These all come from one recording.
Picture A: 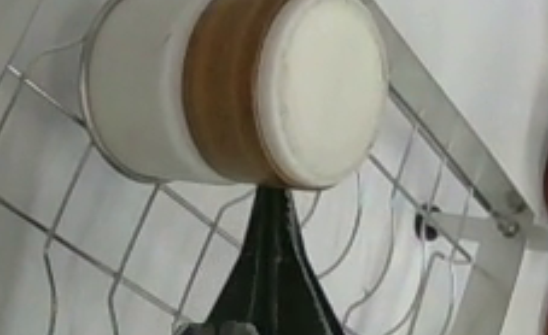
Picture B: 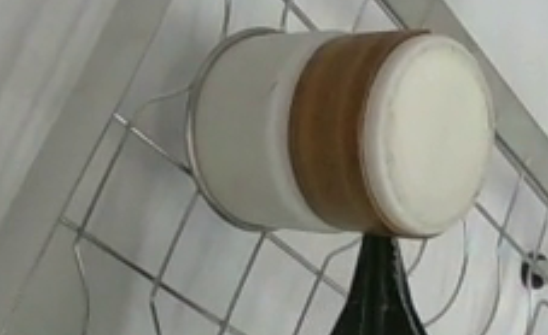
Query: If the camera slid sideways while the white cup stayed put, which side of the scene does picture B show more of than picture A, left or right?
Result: left
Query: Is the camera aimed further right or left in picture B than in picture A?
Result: left
